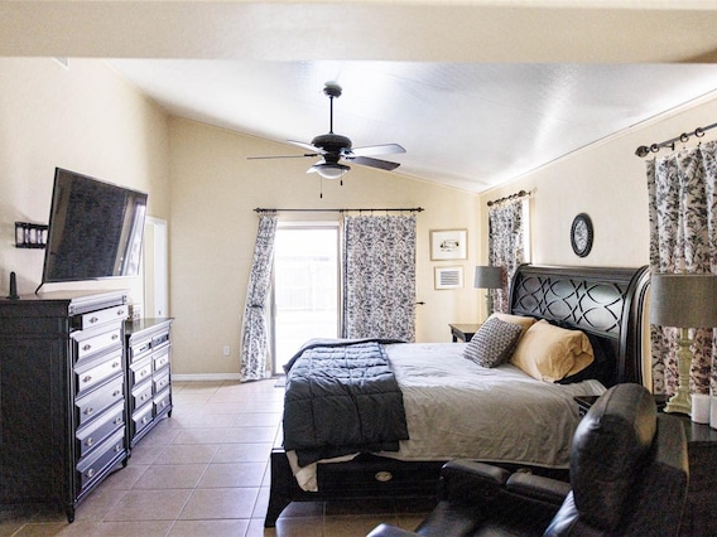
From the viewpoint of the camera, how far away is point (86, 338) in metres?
2.94

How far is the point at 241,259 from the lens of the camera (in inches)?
241

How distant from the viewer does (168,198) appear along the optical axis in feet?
19.6

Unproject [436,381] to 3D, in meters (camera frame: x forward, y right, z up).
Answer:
(3.13, 0.52, -0.76)

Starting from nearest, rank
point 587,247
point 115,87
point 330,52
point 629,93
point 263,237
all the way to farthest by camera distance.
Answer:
point 330,52
point 629,93
point 587,247
point 115,87
point 263,237

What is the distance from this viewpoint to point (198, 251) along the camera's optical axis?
6.09m

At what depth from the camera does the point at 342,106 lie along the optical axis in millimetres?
4058

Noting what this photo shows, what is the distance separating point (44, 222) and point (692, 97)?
14.1ft

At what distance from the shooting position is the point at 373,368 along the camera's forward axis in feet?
11.1

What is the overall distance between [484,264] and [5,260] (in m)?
4.99

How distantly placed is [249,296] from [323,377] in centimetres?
317

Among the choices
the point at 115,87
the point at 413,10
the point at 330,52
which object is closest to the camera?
the point at 413,10

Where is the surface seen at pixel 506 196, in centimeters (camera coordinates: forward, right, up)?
(542, 172, 84)

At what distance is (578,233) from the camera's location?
12.5 feet

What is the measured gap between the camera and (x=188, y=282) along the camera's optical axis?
608 cm

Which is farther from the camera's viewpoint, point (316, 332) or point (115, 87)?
point (316, 332)

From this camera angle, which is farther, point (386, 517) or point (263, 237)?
point (263, 237)

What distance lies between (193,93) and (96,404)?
127 inches

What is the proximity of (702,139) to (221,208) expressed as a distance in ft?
16.7

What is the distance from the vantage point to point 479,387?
2969 millimetres

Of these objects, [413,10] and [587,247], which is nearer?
[413,10]

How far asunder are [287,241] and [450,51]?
473 centimetres

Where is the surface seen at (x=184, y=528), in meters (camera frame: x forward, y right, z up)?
(2.70, -1.01, -1.51)
